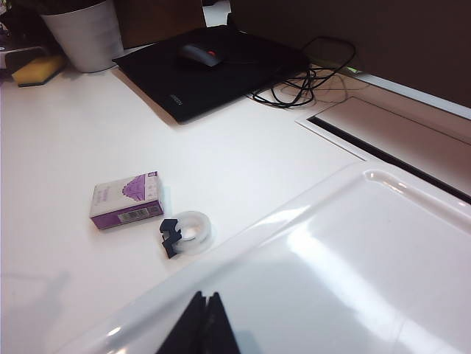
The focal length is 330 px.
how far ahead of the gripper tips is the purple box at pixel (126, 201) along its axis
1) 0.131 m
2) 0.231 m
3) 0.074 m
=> 2) 0.231 m
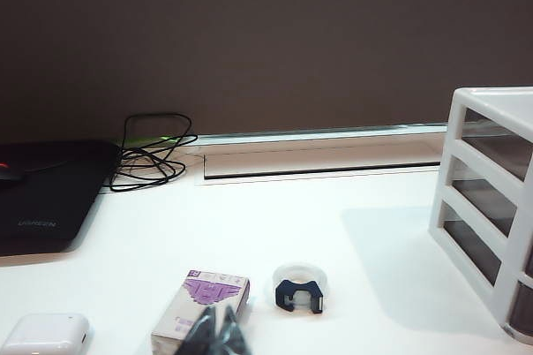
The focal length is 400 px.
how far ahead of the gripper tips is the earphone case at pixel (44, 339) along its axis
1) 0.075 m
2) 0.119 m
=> 2) 0.119 m
